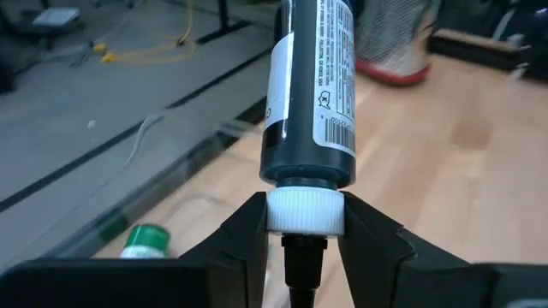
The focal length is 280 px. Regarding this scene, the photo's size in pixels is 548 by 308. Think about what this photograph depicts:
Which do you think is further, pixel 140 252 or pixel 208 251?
pixel 140 252

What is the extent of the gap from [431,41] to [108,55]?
2.787 m

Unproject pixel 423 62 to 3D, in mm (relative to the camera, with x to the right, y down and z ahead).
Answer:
(266, -170, 498)

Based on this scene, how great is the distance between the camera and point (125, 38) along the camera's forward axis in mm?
2759

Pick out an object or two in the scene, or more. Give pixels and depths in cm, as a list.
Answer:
- green-capped bottle (140, 241): 24.3 cm

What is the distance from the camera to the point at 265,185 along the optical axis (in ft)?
1.087

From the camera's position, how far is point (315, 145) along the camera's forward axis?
0.312ft

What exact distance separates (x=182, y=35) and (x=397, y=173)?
302.9 cm

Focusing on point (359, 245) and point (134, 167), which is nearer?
point (359, 245)

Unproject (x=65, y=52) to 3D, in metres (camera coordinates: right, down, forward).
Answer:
(-1.925, -0.951, 2.500)

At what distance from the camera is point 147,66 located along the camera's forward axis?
2360 millimetres

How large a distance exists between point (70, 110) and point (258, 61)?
4.898 ft

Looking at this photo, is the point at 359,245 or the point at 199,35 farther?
the point at 199,35

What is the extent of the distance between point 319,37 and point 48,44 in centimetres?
349.8

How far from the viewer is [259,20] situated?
321.2 cm

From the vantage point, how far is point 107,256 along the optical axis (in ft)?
0.858

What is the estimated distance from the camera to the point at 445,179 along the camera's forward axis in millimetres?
346

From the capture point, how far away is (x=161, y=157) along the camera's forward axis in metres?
0.340
